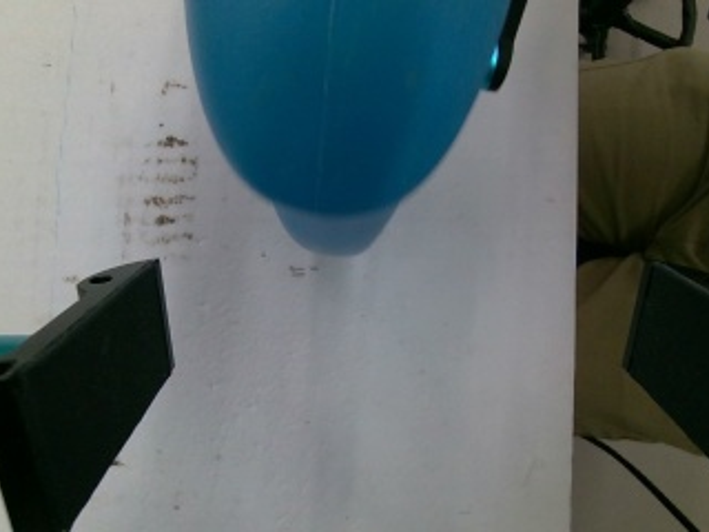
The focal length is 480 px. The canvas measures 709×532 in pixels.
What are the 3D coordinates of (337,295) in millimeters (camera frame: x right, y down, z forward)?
(-9, 17, 275)

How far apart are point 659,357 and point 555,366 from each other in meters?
0.202

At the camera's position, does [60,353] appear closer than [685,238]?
Yes

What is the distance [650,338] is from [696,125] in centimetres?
40.4

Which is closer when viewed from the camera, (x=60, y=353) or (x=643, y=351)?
(x=60, y=353)

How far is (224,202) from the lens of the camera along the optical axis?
0.902 feet

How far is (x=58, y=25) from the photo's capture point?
277 mm

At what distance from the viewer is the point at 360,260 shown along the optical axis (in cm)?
27.7

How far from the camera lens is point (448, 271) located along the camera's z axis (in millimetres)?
279

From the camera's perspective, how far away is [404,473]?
26.9 cm

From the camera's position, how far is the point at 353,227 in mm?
275

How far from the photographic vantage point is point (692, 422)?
0.269ft

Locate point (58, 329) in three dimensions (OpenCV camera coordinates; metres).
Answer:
(-0.043, 0.009, 0.069)

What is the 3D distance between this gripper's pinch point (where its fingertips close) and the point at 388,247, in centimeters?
16.6

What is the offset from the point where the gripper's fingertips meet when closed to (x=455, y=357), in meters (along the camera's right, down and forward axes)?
(0.048, 0.045, 0.162)

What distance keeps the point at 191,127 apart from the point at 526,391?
0.807ft

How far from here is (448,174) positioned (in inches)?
11.15

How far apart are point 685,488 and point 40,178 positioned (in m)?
1.162

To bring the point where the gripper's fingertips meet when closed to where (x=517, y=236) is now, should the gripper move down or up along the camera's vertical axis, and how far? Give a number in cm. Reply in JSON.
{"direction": "up", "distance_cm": 2.5}

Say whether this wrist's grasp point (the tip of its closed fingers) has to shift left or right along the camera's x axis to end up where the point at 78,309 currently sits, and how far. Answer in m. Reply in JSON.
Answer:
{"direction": "left", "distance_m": 0.053}

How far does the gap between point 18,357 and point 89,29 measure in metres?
0.285

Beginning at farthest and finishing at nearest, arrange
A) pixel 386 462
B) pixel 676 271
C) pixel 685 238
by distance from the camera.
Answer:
1. pixel 685 238
2. pixel 386 462
3. pixel 676 271

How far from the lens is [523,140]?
28.7 cm

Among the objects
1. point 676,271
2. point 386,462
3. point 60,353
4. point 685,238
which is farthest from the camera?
point 685,238

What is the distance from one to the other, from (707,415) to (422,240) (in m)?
0.206

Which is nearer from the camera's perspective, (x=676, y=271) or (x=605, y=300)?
(x=676, y=271)

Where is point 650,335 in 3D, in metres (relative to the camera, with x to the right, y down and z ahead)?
(0.057, 0.014, 0.093)
